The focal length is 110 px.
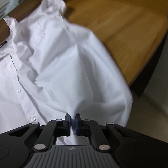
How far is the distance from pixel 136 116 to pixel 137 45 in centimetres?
73.8

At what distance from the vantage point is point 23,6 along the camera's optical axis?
16.46 inches

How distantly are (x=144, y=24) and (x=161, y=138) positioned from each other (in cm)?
83.9

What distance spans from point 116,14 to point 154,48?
18.0 centimetres

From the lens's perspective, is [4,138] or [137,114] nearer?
[4,138]

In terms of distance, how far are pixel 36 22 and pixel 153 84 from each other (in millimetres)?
751

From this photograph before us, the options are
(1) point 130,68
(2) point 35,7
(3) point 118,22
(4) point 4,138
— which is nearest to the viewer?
(4) point 4,138

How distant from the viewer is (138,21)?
26.2cm

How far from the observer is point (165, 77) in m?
0.508

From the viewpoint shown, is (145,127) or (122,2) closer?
(122,2)

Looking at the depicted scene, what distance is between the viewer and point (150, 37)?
0.221 m

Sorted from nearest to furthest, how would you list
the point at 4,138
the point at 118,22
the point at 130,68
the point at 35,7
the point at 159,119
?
1. the point at 4,138
2. the point at 130,68
3. the point at 118,22
4. the point at 35,7
5. the point at 159,119

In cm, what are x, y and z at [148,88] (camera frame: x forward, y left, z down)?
(70.6, -48.0, 2.4)

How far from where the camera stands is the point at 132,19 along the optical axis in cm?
27.2

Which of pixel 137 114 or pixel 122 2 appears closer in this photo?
pixel 122 2

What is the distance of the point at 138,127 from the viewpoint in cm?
74.3

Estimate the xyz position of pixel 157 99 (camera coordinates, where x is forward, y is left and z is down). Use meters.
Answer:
(0.681, -0.556, 0.104)

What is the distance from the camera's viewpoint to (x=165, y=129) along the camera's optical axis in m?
0.656

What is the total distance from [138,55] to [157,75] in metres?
0.487

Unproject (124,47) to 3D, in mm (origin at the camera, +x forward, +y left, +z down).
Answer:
(223, -91, -82)

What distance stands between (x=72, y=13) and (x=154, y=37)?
31.3cm

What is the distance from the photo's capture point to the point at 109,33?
0.837ft

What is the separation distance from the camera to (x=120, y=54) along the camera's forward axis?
218mm
